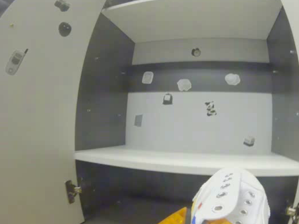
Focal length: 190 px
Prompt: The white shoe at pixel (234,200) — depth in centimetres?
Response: 11.0 cm

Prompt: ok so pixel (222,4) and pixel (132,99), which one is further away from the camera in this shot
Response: pixel (132,99)

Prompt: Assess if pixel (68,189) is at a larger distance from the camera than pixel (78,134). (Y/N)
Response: N

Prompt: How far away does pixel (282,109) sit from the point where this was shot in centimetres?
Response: 37.9 cm

